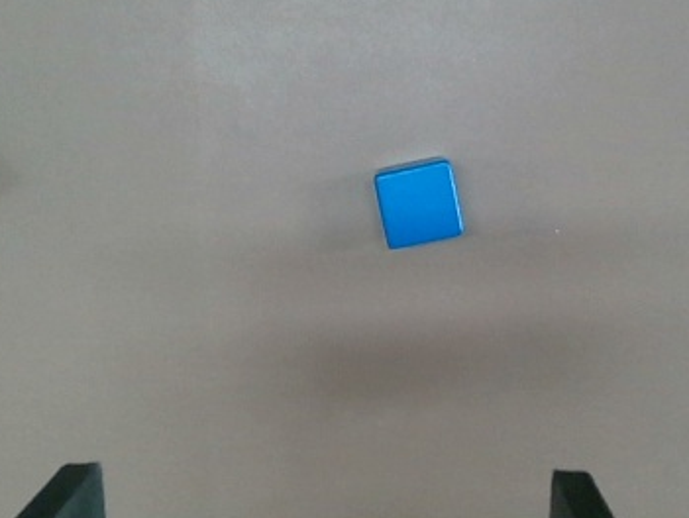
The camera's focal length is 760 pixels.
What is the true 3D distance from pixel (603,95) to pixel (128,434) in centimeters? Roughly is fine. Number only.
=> 42
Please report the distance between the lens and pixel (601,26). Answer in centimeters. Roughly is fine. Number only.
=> 50
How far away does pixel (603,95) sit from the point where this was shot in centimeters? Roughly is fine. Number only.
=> 51
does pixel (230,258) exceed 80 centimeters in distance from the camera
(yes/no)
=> no
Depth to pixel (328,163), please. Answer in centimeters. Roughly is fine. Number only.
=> 53
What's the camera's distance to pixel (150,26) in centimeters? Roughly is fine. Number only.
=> 52
